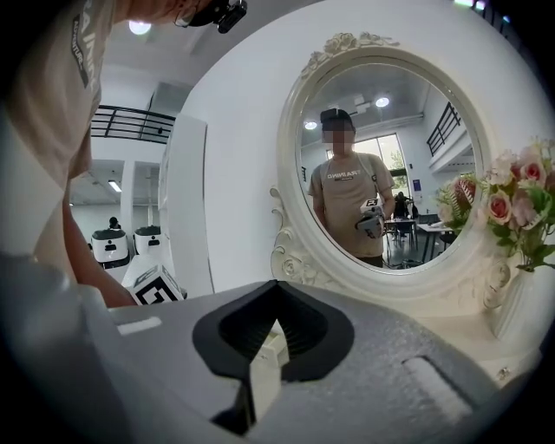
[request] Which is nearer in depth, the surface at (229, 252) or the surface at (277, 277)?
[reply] The surface at (277, 277) is closest.
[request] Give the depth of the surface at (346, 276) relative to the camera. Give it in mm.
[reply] Looks like 249 mm.
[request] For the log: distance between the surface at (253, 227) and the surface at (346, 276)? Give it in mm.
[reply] I get 369 mm.
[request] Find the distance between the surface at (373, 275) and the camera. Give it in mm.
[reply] Maybe 222 mm.
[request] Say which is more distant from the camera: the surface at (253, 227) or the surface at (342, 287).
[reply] The surface at (253, 227), it's more distant.
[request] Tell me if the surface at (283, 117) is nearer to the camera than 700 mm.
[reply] yes
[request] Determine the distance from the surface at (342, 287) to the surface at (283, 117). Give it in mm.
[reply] Just about 477 mm.
